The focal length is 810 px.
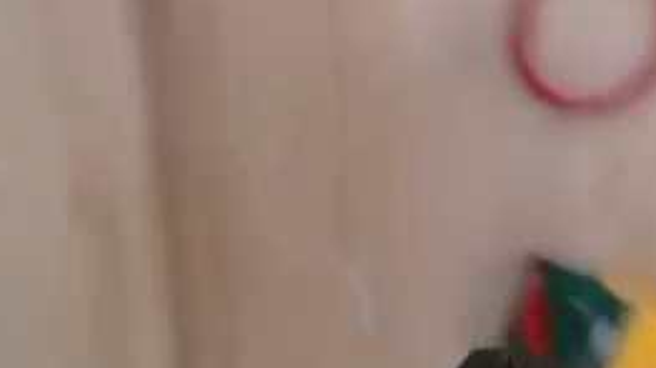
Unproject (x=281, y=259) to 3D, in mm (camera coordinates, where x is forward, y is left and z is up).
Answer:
(148, 8, -14)

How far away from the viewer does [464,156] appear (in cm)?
14.4

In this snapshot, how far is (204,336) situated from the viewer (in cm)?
15.1

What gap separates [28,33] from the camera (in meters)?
0.149

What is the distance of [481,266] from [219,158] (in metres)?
0.051

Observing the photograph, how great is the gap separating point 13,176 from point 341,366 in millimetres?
67

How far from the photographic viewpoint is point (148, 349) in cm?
15.2

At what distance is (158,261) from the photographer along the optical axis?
0.150 m

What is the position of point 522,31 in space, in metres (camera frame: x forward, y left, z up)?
(0.142, -0.034, 0.027)

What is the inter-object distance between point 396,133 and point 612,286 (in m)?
0.048

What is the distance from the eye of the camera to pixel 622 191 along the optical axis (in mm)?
143

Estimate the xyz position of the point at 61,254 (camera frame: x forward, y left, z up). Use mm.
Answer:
(151, 47, -13)

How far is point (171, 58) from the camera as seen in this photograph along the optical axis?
14.7 cm

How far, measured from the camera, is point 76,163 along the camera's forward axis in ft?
0.491

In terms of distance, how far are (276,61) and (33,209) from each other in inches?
1.98

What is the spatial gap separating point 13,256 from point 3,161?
0.67 inches

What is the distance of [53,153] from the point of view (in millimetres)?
150

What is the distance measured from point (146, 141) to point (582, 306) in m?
0.082
